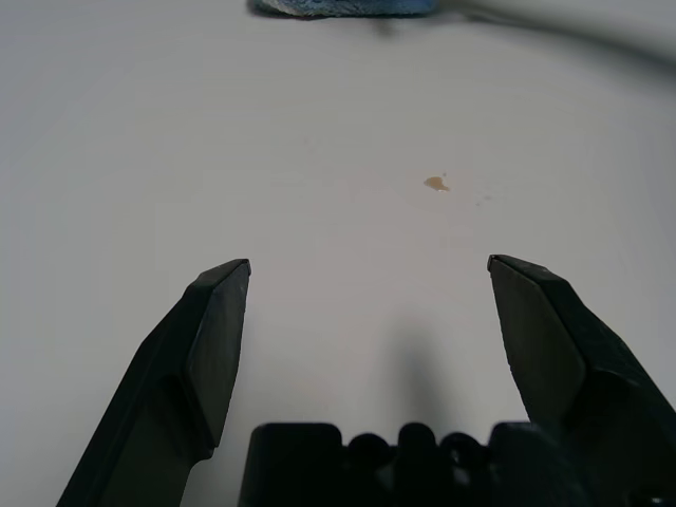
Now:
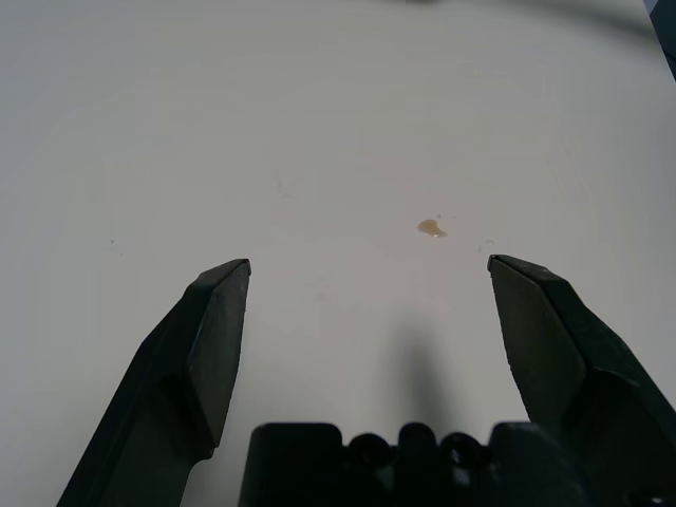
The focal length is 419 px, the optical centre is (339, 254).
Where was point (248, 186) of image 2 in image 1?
[277, 178]
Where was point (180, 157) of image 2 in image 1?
[213, 147]
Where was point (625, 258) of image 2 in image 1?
[650, 268]
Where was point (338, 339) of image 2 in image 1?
[356, 333]
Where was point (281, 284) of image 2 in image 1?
[304, 276]
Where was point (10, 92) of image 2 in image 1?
[58, 77]
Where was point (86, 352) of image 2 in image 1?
[122, 330]
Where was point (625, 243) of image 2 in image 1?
[652, 252]
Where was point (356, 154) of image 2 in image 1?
[384, 150]
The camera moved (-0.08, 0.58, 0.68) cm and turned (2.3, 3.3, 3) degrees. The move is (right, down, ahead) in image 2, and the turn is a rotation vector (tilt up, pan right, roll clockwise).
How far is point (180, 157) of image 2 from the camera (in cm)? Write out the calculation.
In image 1: (213, 147)
Lens distortion: small
Without the rotation = (213, 147) rotated by (-2.3, -3.3, -3) degrees = (182, 170)
Disparity in y = 170 - 157 = 13 px
Pixels from centre = 170 - 254 = -84 px
Depth = (focal length * move down - pixels from centre * move ahead) / disparity = (419 * 0.58 - (-84) * 0.68) / 13 = (243.02 - (-57.12)) / 13 = 300.14 / 13 = 23.1 cm
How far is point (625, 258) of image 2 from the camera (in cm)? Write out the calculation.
In image 1: (650, 268)
Lens distortion: small
Without the rotation = (650, 268) rotated by (-2.3, -3.3, -3) degrees = (615, 269)
Disparity in y = 269 - 258 = 11 px
Pixels from centre = 269 - 254 = 15 px
Depth = (focal length * move down - pixels from centre * move ahead) / disparity = (419 * 0.58 - 15 * 0.68) / 11 = (243.02 - 10.2) / 11 = 232.82 / 11 = 21.2 cm
